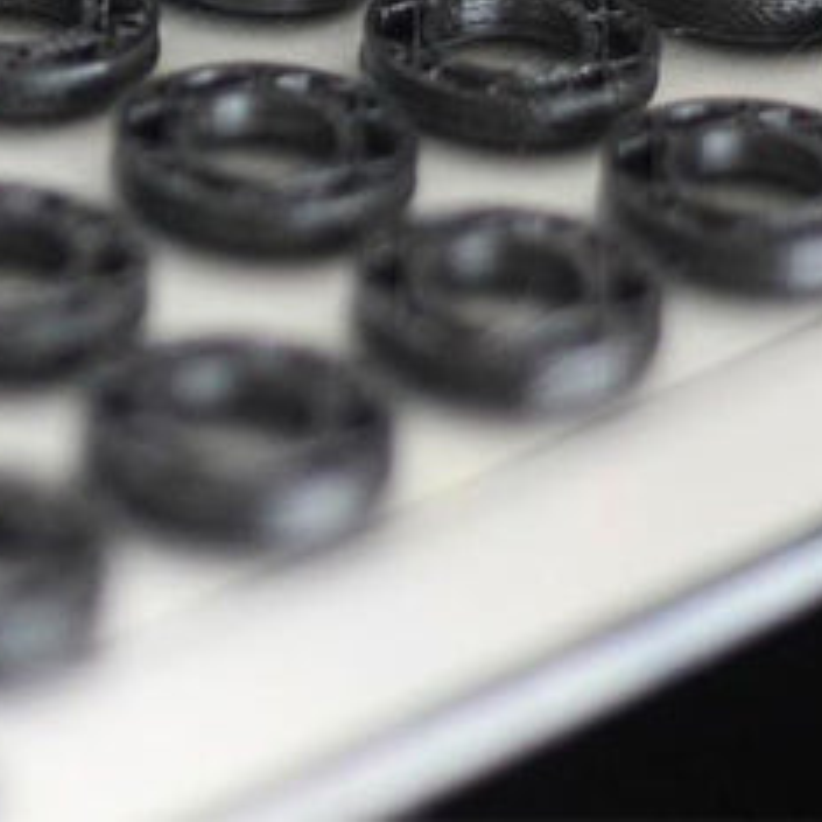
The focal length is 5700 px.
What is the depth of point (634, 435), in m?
0.372
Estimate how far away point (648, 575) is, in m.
0.363
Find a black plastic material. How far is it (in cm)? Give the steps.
Pixel: (508, 309)
Edges: (358, 288), (659, 327)
Size in the image = sqrt((659 - 358)^2 + (327 - 288)^2) = 304 px
True size ≈ 2.0 cm
Distance from the camera = focal length * true size / size in the image = 5700 * 2.0 / 304 = 37.5 cm
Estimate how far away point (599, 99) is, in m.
0.398
